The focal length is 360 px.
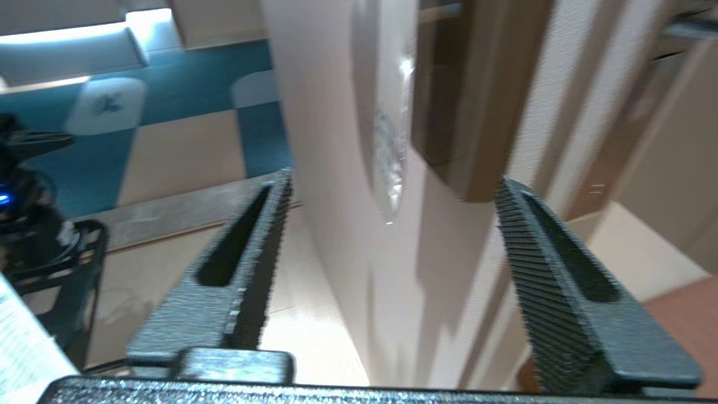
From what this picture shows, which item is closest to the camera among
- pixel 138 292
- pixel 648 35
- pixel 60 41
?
pixel 648 35

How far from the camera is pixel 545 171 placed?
16.0 centimetres

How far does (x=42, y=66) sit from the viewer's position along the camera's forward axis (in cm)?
246.5

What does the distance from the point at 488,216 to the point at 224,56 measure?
2.875 m

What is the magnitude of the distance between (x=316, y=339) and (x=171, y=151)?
4.267ft

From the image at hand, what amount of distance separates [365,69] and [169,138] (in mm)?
1859

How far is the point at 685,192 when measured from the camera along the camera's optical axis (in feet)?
2.127

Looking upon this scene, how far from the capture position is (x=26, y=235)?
552 mm

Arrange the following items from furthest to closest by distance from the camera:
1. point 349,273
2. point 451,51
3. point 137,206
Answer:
point 137,206, point 349,273, point 451,51

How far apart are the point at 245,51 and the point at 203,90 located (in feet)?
1.877

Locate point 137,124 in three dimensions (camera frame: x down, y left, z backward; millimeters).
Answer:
(-458, 1277, -2046)

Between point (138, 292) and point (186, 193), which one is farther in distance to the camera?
point (186, 193)

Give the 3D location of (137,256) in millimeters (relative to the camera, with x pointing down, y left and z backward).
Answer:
(190, 815, -1308)

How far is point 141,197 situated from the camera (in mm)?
1548

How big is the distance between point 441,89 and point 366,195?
26.8 cm

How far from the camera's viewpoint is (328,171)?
2.089 feet

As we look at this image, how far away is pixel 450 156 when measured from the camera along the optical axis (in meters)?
0.199

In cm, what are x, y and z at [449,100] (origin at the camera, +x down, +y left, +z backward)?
(-5.2, -4.5, -18.2)

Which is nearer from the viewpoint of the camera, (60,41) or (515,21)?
(515,21)

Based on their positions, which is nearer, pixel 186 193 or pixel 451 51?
pixel 451 51

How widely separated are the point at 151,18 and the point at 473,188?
3.168 metres

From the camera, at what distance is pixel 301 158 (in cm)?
95.1

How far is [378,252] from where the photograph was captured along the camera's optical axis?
474mm
